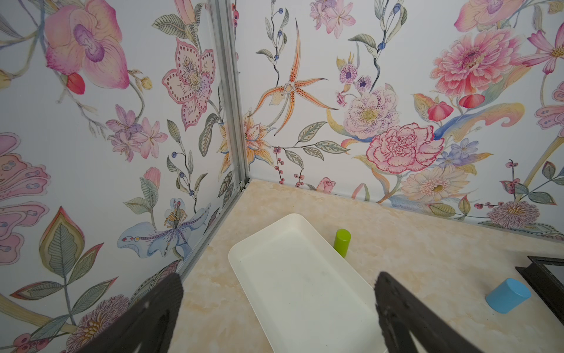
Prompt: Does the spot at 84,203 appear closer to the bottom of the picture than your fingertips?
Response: No.

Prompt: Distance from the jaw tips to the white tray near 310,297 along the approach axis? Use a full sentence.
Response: Measured along the approach axis, the fingertips are short of the white tray near 310,297 by 16.7 cm.

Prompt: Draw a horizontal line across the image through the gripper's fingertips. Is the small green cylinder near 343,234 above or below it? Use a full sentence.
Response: In the image, the small green cylinder near 343,234 is above the gripper's fingertips.

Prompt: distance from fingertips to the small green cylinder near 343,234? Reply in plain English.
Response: Straight-line range from the fingertips to the small green cylinder near 343,234: 34.6 cm.

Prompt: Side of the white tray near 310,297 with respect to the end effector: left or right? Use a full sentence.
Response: Aligning the TCP with the white tray near 310,297 requires a shift to the right.

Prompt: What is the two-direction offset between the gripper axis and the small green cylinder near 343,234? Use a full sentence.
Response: Aligning the claw with the small green cylinder near 343,234 in the gripper's own frame takes 13.3 cm right and 20.4 cm down.

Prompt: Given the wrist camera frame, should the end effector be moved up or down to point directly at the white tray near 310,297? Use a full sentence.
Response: For the fingers to point right at the white tray near 310,297, the wrist-cam view says move down.

